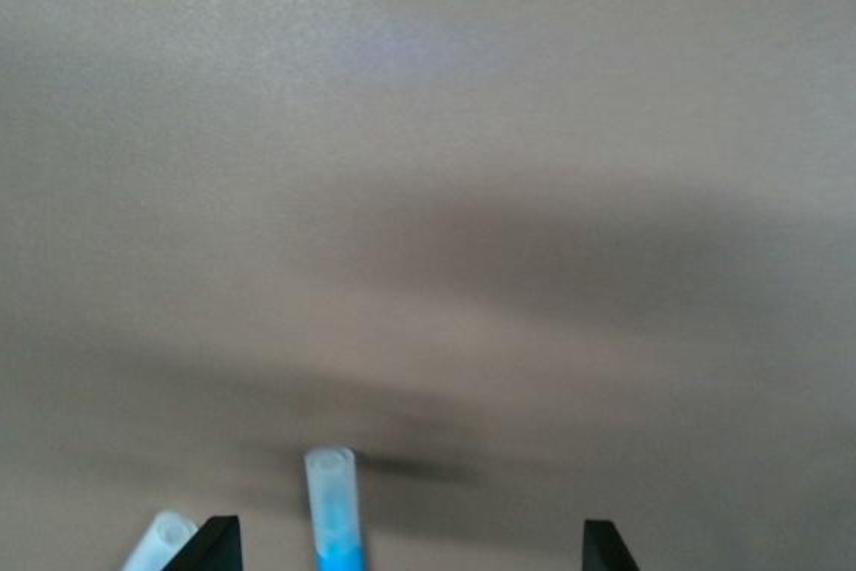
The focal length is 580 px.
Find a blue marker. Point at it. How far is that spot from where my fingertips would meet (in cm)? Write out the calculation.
Where the fingertips would meet: at (419, 534), depth: about 16.4 cm
Blue marker: at (331, 466), depth: about 18.7 cm
Forward = object depth - fingertip depth = 18.7 - 16.4 = 2.3 cm
Right of the fingertips: about -3.0 cm
Down from the fingertips: about -1.3 cm
Straight-line distance = sqrt(forward^2 + right^2 + down^2) = sqrt(2.3^2 + (-3.0)^2 + (-1.3)^2) = 4.0 cm
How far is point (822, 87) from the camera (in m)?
0.149
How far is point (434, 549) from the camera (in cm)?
20.1
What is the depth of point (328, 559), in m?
0.196
